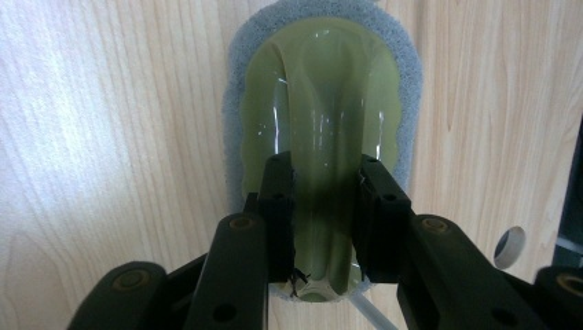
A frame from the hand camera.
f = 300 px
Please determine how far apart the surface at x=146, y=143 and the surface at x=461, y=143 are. 0.237 m or so.
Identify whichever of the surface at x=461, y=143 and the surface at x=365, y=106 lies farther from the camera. The farther one is the surface at x=461, y=143.
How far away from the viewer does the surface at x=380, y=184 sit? It's about 0.083 m away.
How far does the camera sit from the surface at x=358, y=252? The camera is 0.089 m from the surface at x=358, y=252.
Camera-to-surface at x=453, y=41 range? Depth: 0.219 m.
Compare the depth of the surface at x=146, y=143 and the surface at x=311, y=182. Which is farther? That's the surface at x=146, y=143.
